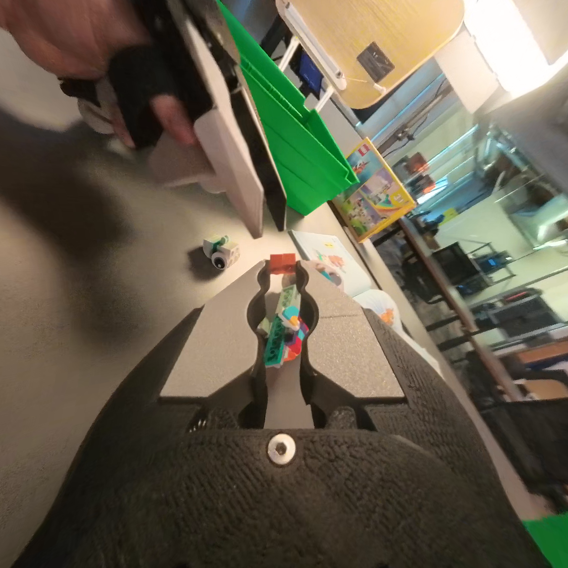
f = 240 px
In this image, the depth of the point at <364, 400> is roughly 6.3 cm.
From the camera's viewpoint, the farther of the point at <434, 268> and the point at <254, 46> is the point at <434, 268>.
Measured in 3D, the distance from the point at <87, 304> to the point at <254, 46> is 43.7 cm.
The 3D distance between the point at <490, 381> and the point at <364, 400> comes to 238.3 cm.
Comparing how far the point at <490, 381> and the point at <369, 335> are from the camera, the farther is the point at <490, 381>.
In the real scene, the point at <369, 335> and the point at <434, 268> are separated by 236.6 cm, point to point.
